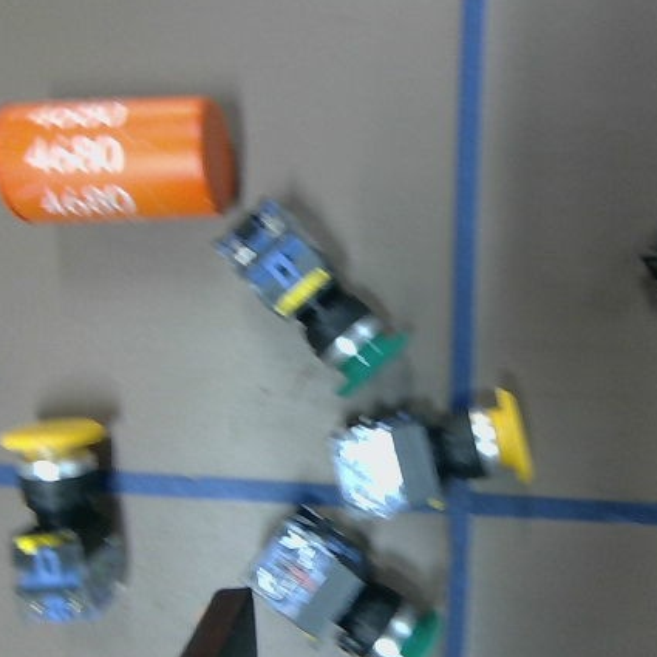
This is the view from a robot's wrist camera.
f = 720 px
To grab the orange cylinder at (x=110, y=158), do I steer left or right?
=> left
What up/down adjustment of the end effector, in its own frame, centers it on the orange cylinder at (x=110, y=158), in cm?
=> up: 11.4 centimetres
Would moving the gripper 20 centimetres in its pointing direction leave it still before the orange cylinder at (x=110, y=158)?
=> nope
